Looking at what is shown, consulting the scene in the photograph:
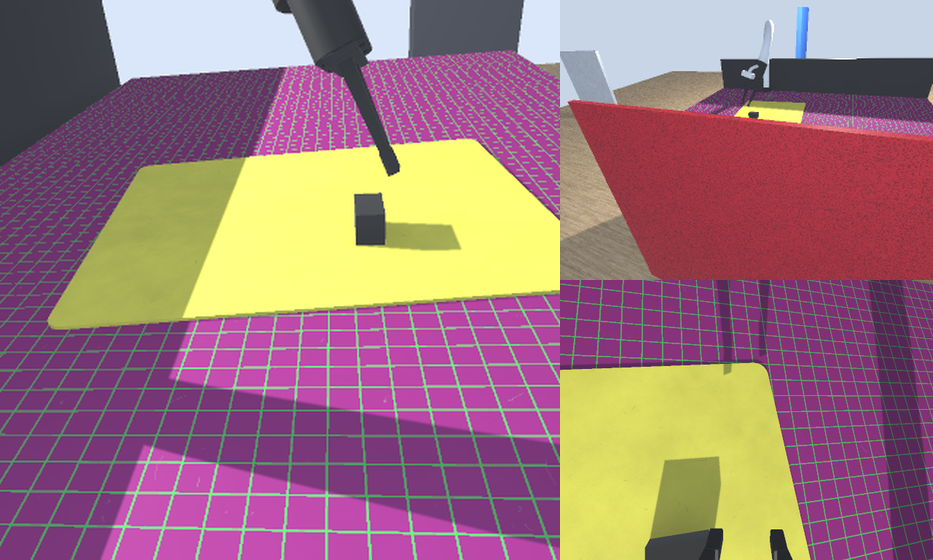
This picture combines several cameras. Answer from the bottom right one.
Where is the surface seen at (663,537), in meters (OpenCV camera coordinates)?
(-0.065, 0.091, 0.180)

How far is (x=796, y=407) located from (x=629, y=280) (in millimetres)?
218

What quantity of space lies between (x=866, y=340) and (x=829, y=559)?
10.50 inches

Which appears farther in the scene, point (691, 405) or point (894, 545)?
point (894, 545)

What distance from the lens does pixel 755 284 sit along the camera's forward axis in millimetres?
282

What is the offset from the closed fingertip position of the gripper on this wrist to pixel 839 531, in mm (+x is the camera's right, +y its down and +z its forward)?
(90, 41, 91)

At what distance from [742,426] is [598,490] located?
0.129 meters

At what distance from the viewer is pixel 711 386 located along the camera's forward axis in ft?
0.743

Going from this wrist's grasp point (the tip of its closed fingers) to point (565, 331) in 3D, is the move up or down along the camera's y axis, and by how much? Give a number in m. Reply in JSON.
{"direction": "up", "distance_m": 0.146}

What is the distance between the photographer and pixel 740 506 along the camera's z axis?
203 millimetres

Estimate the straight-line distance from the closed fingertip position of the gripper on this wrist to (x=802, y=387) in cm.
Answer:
17.4

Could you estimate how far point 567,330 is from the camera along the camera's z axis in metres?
0.206

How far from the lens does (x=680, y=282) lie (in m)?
0.253

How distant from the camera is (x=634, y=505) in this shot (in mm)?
181

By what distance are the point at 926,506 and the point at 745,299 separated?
1.033 feet

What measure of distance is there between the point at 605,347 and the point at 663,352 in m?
0.050

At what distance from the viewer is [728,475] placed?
0.208 m

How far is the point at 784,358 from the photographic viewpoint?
26.4cm

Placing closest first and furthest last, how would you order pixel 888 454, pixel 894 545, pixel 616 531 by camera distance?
1. pixel 616 531
2. pixel 894 545
3. pixel 888 454

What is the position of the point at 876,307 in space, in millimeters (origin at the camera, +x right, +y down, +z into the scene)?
(187, -162, 333)

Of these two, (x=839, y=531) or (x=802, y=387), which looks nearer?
(x=839, y=531)

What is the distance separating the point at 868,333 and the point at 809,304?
9.1 centimetres

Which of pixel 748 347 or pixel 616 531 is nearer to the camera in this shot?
pixel 616 531

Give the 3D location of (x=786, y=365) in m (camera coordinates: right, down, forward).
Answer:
(0.046, -0.062, 0.262)

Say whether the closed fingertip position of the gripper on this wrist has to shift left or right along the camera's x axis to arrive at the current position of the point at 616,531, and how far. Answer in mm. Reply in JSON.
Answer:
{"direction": "left", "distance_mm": 98}

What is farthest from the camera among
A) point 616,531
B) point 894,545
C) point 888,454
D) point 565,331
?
point 888,454

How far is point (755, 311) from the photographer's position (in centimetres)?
27.1
